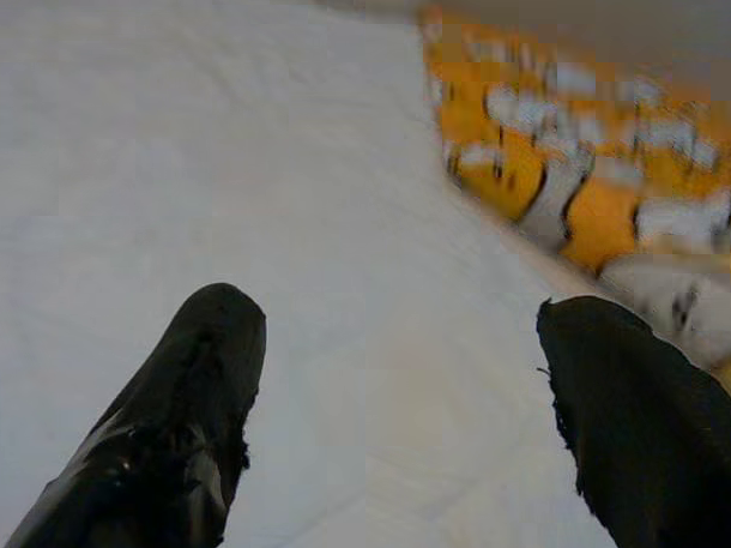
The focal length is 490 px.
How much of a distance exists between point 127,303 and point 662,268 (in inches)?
15.63

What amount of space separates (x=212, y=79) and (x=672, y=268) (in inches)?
21.56

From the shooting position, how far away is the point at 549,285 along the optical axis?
424mm

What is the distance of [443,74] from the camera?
2.616ft

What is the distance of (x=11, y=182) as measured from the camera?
1.247 ft

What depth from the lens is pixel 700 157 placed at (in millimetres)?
743

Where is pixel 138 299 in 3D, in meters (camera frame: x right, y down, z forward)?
(-0.149, 0.017, 0.321)

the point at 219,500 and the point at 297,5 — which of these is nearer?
the point at 219,500

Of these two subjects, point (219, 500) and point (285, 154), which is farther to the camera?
point (285, 154)

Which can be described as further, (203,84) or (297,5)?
(297,5)

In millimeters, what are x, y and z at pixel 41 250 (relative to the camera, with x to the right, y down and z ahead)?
(-223, -16, 334)

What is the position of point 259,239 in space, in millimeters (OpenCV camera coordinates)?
(-85, -28, 393)

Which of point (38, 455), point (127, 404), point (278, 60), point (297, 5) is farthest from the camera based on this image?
point (297, 5)

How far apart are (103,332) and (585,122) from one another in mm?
731

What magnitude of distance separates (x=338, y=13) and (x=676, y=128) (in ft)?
2.174

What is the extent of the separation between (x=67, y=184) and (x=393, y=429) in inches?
12.74

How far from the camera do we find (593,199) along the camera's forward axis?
17.38 inches

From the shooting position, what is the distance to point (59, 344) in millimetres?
284

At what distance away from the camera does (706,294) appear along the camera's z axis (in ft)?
1.190

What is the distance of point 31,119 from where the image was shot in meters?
0.454

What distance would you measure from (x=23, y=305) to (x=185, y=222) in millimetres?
127

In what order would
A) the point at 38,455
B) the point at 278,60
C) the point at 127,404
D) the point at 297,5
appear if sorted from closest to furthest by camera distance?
the point at 127,404
the point at 38,455
the point at 278,60
the point at 297,5

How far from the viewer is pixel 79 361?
0.915 ft
